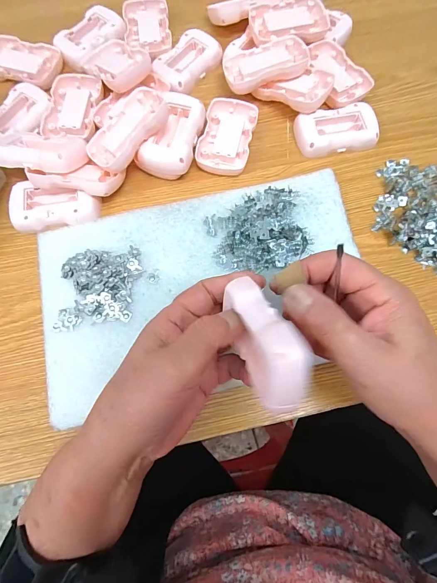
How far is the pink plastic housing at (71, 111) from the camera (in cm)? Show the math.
Endpoints: (81, 73), (65, 136)
Physical size ≈ 7.2 cm
Size in pixels = sqrt((81 - 65)^2 + (136 - 73)^2) = 65 px
Focal length ≈ 320 px
Depth = focal length * physical size / size in pixels = 320 * 7.2 / 65 = 35.4 cm
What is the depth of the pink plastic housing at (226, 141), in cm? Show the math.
Endpoints: (236, 99), (217, 175)
Physical size ≈ 8.6 cm
Size in pixels = sqrt((236 - 217)^2 + (175 - 99)^2) = 78 px
Depth = focal length * physical size / size in pixels = 320 * 8.6 / 78 = 35.3 cm
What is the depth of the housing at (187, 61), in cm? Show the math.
Endpoints: (165, 82), (212, 37)
Physical size ≈ 7.9 cm
Size in pixels = sqrt((212 - 165)^2 + (82 - 37)^2) = 65 px
Depth = focal length * physical size / size in pixels = 320 * 7.9 / 65 = 38.9 cm
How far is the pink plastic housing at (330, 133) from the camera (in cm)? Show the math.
Endpoints: (294, 138), (378, 122)
Physical size ≈ 9.3 cm
Size in pixels = sqrt((378 - 294)^2 + (138 - 122)^2) = 86 px
Depth = focal length * physical size / size in pixels = 320 * 9.3 / 86 = 34.6 cm
